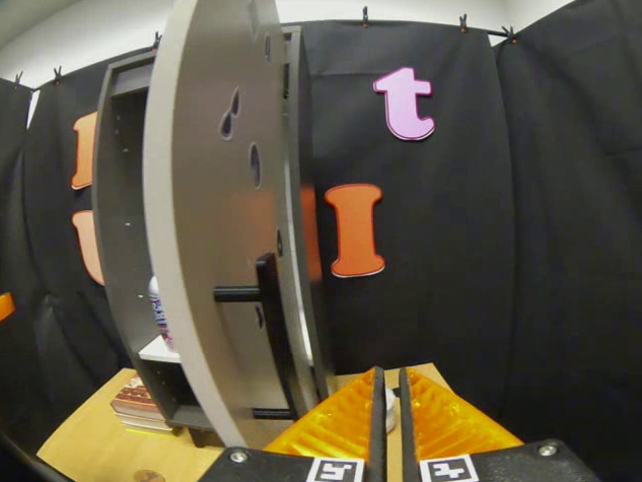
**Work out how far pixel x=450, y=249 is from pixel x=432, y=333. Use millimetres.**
Around 334 mm.

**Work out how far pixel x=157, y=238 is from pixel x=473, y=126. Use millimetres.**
Around 1142 mm.

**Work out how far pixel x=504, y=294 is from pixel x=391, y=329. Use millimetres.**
Around 434 mm.

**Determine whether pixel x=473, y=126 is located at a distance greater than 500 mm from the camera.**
Yes.

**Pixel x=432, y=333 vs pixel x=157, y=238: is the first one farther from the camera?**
Yes.

